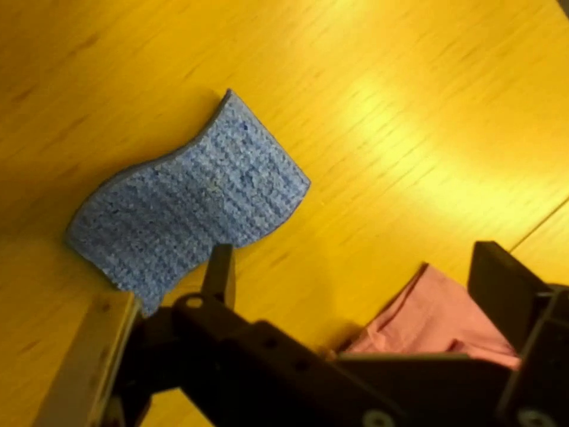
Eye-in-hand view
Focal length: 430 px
Seen from the camera, point (558,270) lies at a depth of 29 cm.
The depth of point (530,373) is 9 cm.
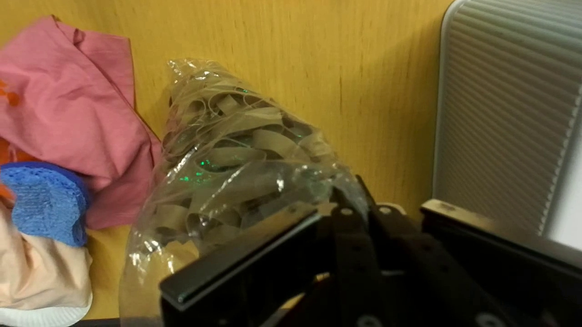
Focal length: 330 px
Seen from the camera, point (522,116) lies at a depth of 21 cm.
The depth of point (441,117) is 33 cm.
